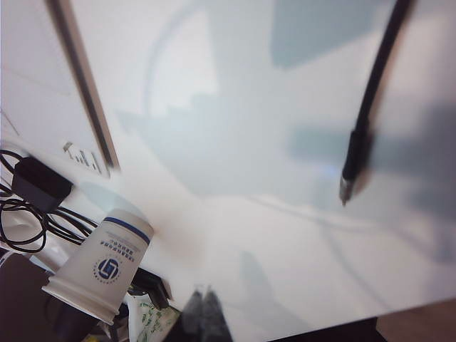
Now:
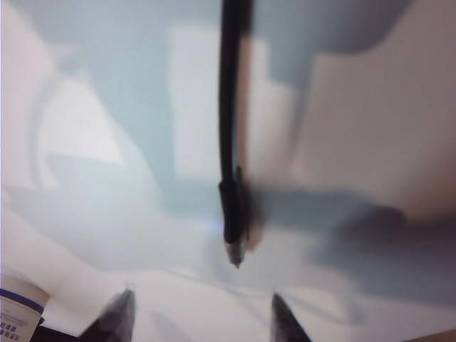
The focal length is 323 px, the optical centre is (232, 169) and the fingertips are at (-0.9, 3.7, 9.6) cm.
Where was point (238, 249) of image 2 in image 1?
[351, 187]
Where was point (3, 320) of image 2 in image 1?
[124, 245]
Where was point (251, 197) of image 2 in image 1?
[371, 146]
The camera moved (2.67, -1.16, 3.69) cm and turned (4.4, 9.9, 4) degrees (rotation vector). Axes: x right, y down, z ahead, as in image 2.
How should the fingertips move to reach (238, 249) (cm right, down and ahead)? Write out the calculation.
In image 1: (351, 187)
Lens distortion: small
Corrected for the turn = (351, 187) rotated by (-4.4, -9.9, -4) degrees = (293, 205)
Shift in x = 293 − 238 = 55 px
Pixels from centre = 293 − 232 = 61 px
Depth = (focal length × move right − pixels from centre × move ahead) / shift = (323 × 2.67 − 61 × 3.69) / 55 = (862.41 − 225.09) / 55 = 637.32 / 55 = 11.6 cm
Right of the camera = (x − centre x) × depth / focal length = (238 − 232) × 11.6 / 323 = 0.2 cm
Down from the camera = (y − centre y) × depth / focal length = (249 − 169) × 11.6 / 323 = 2.9 cm
From the fingertips = (right, down, depth) − fingertips = (0.2, 2.9, 11.6) − (-0.9, 3.7, 9.6) = (1.1, -0.8, 2.0) cm
Would the fingertips close on that exact spot? no
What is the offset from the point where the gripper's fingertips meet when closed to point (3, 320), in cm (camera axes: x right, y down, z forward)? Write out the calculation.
In image 1: (124, 245)
Lens distortion: small
Corrected for the turn = (124, 245) rotated by (-4.4, -9.9, -4) degrees = (61, 289)
Shift in x = 61 − 3 = 58 px
Pixels from centre = 61 − 232 = -171 px
Depth = (focal length × move right − pixels from centre × move ahead) / shift = (323 × 2.67 − (-171) × 3.69) / 58 = (862.41 − (-630.99)) / 58 = 1493.4 / 58 = 25.7 cm
Right of the camera = (x − centre x) × depth / focal length = (3 − 232) × 25.7 / 323 = -18.2 cm
Down from the camera = (y − centre y) × depth / focal length = (320 − 169) × 25.7 / 323 = 12.0 cm
From the fingertips = (right, down, depth) − fingertips = (-18.2, 12.0, 25.7) − (-0.9, 3.7, 9.6) = (-17.3, 8.3, 16.1) cm
Would the fingertips close on that exact spot? no
